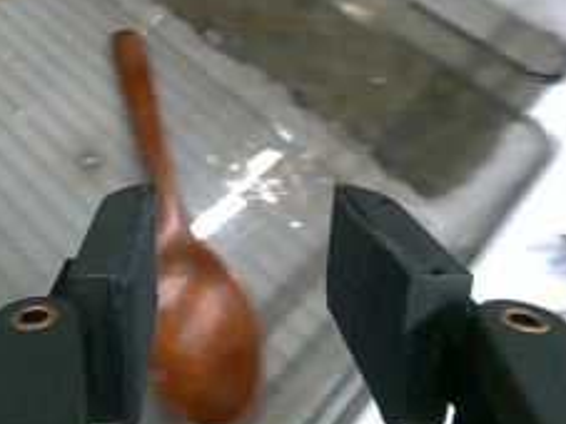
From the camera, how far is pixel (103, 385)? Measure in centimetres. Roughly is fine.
7 cm
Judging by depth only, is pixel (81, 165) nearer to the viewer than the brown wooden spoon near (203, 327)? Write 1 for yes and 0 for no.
0
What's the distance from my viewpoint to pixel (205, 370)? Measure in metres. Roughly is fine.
0.17 m
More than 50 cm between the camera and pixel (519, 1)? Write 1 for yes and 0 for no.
0
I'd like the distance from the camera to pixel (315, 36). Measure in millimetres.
207 mm
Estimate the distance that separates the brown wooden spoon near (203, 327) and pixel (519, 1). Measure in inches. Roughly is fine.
10 in
